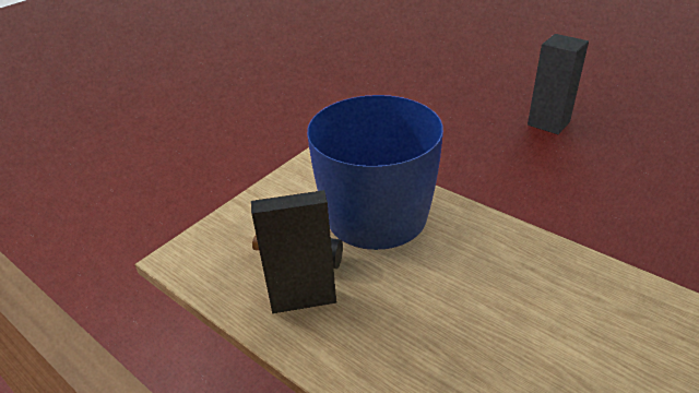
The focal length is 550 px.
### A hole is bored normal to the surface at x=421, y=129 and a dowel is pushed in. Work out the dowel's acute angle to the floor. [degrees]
3 deg.

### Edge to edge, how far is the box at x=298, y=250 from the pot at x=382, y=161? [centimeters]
9.7 centimetres.

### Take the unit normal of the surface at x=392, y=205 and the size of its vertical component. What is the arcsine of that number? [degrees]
5 deg.

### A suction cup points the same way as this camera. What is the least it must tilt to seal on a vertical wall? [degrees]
38 deg.

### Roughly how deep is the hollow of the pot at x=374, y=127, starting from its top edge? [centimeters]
20.7 centimetres.

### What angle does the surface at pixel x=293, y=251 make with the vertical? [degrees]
0 deg.

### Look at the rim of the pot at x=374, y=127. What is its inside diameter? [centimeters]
24.6 centimetres.

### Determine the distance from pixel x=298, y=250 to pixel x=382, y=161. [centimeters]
39.4 centimetres.

